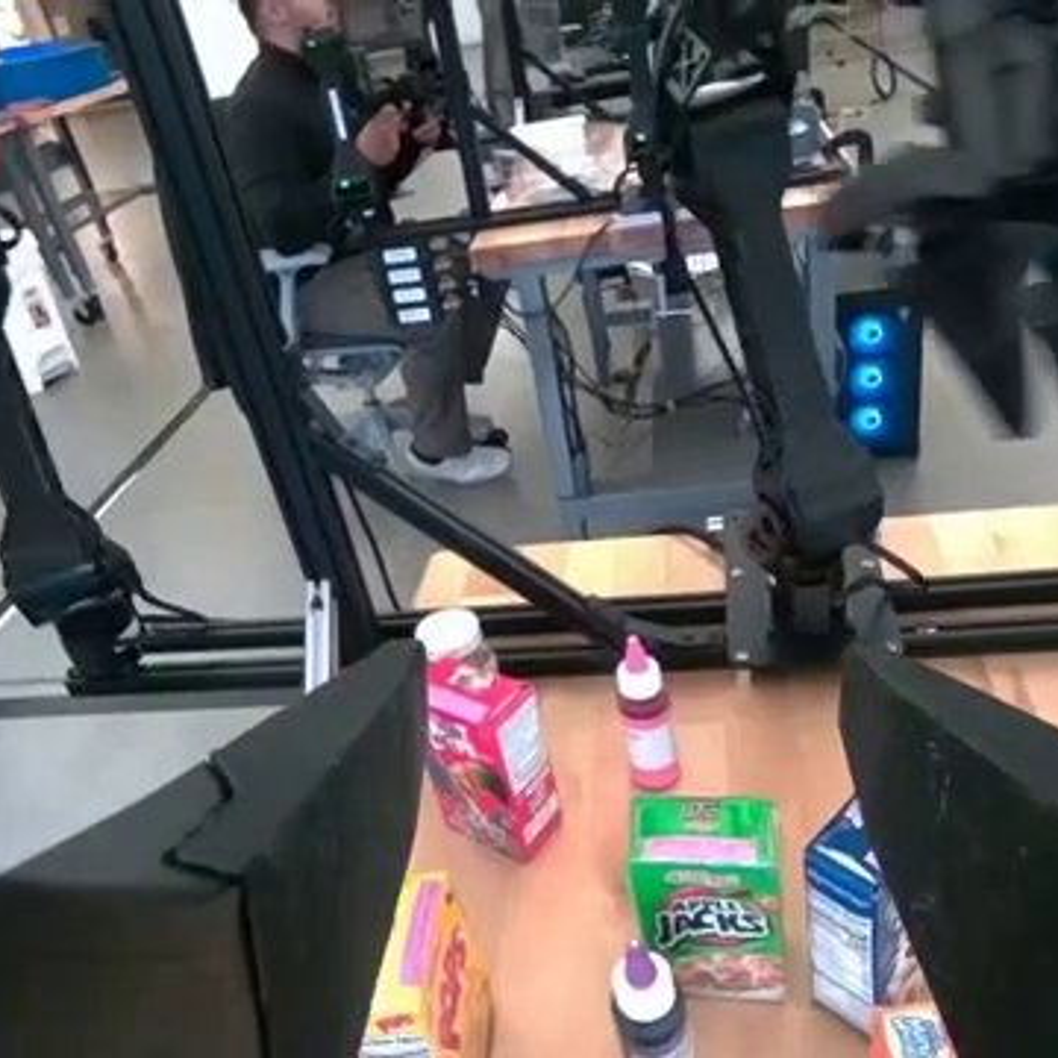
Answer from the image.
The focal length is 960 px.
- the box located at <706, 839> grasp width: 7.2cm
